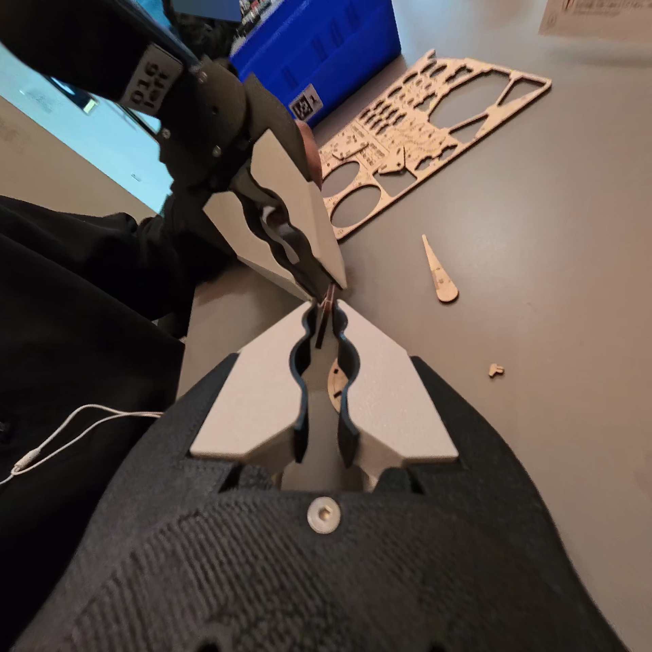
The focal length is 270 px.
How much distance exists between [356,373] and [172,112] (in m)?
0.20

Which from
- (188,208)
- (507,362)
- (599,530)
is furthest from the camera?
(188,208)

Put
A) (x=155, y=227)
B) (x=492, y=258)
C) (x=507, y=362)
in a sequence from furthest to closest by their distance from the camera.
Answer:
(x=155, y=227)
(x=492, y=258)
(x=507, y=362)

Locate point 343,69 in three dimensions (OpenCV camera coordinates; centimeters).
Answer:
(2.2, -32.7, 34.9)

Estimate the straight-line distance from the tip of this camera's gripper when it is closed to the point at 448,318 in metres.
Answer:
0.07

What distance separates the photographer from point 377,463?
69 mm

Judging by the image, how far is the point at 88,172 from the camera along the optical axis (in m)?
3.10

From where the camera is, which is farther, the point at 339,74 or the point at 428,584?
the point at 339,74

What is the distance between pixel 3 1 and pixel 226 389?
15.7 centimetres

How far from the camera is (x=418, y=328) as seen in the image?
170 millimetres

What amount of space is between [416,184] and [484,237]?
87 millimetres

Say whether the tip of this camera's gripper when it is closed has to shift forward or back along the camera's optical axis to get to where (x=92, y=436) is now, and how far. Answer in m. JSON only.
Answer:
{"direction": "forward", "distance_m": 0.074}

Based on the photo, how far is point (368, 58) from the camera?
34.5 cm

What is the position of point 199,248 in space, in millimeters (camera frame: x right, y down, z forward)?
(-150, -92, 325)

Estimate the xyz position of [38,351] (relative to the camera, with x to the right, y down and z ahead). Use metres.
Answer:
(-0.249, 0.022, 0.237)

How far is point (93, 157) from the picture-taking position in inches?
125.89

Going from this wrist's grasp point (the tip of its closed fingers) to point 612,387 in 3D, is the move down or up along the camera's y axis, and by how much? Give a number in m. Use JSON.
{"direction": "down", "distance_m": 0.040}

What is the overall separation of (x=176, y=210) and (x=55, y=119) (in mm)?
4454

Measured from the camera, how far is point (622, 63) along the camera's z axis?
172 mm

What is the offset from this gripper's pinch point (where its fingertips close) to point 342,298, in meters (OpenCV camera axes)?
(0.013, -0.007, 0.065)

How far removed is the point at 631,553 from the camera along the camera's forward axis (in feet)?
0.30

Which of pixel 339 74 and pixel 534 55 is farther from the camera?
pixel 339 74

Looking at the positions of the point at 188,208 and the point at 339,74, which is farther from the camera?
the point at 339,74

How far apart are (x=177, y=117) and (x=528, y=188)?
0.740 feet

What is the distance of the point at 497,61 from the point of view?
240mm

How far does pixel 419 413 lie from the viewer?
7.4 cm

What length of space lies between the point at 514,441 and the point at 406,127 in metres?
0.28
